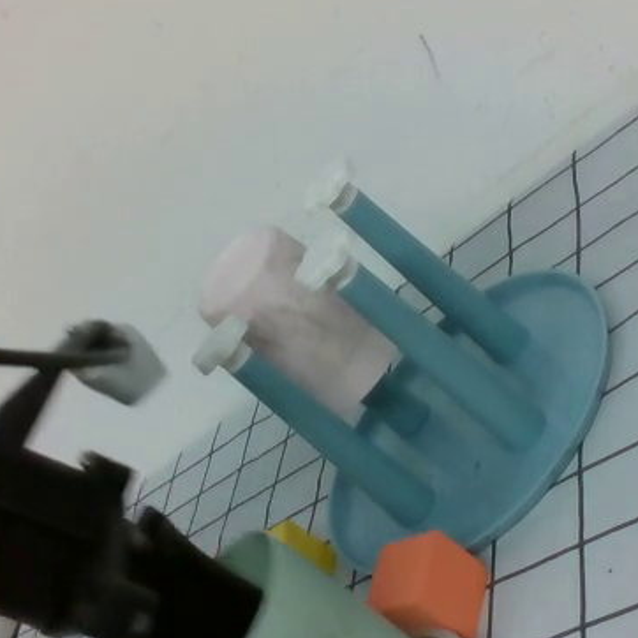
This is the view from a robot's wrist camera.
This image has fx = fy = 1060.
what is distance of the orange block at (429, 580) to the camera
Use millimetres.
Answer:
405 millimetres
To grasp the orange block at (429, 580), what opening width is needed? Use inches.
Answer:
1.7 inches
